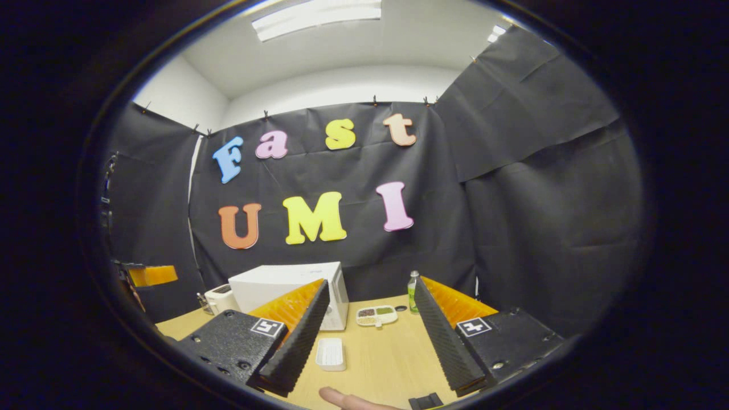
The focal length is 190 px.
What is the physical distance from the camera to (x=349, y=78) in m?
1.342

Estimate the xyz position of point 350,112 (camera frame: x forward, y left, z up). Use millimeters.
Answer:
(1056, 108, 732)

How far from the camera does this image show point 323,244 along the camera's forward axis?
95.0cm

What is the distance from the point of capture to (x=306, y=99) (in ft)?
4.233

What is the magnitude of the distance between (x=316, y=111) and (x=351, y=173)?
0.594 metres

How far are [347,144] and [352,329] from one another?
3.501ft

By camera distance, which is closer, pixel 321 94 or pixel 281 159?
pixel 281 159

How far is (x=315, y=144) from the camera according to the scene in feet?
3.349

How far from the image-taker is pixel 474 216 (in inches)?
33.95

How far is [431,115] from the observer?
106.4 centimetres

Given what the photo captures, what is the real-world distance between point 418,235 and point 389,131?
0.739m

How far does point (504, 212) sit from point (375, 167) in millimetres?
732

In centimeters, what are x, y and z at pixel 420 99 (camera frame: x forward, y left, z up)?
(113.2, -42.2, 97.1)

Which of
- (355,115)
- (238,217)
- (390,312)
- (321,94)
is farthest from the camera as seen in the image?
(321,94)

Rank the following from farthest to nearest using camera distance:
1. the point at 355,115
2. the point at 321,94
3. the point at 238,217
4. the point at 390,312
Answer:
1. the point at 321,94
2. the point at 355,115
3. the point at 238,217
4. the point at 390,312

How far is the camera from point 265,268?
0.740 m

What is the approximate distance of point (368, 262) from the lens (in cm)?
90.9

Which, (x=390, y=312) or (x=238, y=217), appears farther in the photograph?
(x=238, y=217)

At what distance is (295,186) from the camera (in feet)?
3.252

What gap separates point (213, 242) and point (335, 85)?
180.1 cm

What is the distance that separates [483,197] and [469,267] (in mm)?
458

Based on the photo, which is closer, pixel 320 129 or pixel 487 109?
pixel 487 109

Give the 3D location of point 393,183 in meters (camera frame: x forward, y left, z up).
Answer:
(0.984, -0.149, 0.157)
